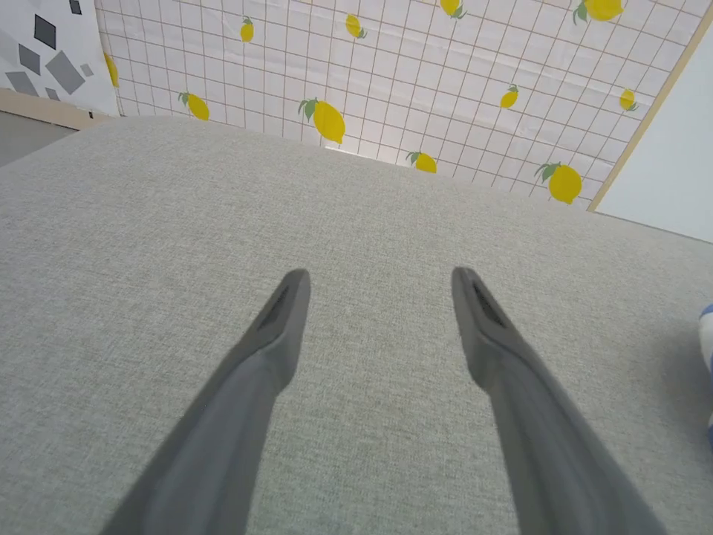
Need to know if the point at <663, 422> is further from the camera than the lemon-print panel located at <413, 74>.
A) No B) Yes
A) No
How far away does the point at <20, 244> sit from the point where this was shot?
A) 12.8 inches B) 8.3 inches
B) 8.3 inches
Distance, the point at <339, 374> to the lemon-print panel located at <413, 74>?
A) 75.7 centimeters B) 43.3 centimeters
A) 75.7 centimeters
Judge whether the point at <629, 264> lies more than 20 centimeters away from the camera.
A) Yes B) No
A) Yes
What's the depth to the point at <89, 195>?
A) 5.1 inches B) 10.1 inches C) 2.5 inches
B) 10.1 inches
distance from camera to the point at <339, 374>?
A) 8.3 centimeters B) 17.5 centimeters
B) 17.5 centimeters
